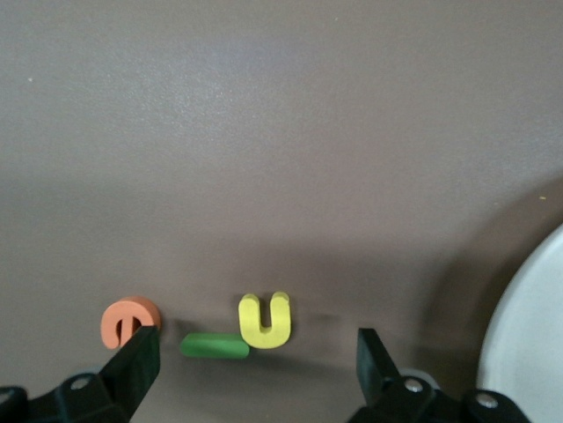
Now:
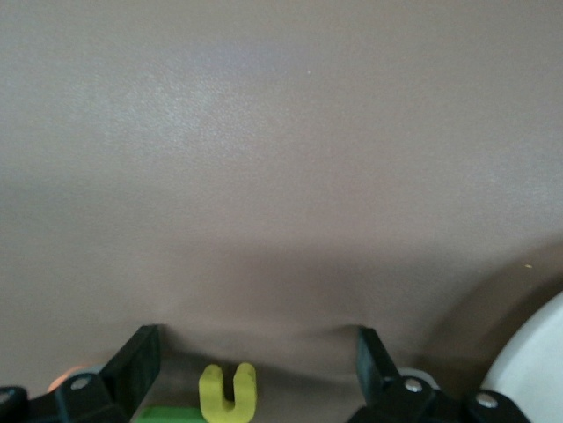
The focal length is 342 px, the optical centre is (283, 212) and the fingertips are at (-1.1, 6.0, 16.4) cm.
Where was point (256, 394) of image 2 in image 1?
[290, 319]
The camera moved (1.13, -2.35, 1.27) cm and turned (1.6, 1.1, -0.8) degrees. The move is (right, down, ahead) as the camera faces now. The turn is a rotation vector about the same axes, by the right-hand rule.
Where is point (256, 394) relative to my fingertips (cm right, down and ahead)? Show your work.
Match in image 1: (290, 319)
Lens distortion: small
Corrected for the turn = (290, 319) rotated by (-1.6, -1.1, 0.8) degrees = (282, 330)
Parallax in y = 330 - 394 = -64 px
Pixels from centre = 330 - 212 = 118 px
Depth = (focal length × move down - pixels from centre × move ahead) / parallax = (342 × (-2.35) - 118 × 1.27) / (-64) = (-803.7 - 149.86) / (-64) = -953.56 / (-64) = 14.9 cm
Right of the camera = (x - centre x) × depth / focal length = (256 - 283) × 14.9 / 342 = -1.2 cm
Down from the camera = (y - centre y) × depth / focal length = (394 - 212) × 14.9 / 342 = 7.9 cm
Offset = (right, down, depth) - fingertips = (-1.2, 7.9, 14.9) - (-1.1, 6.0, 16.4) = (-0.1, 1.9, -1.5) cm
Is that point where the fingertips would close? no
